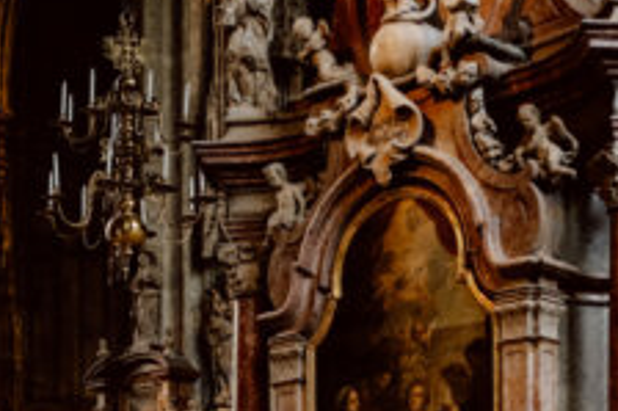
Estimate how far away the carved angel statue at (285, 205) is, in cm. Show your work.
Endpoints: (279, 161), (283, 236)
Actual span ≈ 38.0 cm
Apparent span = sqrt((283 - 279)^2 + (236 - 161)^2) = 75 px
Focal length ≈ 2270 px
Distance from the camera = focal length * actual span / apparent span = 2270 * 38.0 / 75 = 1150.1 cm
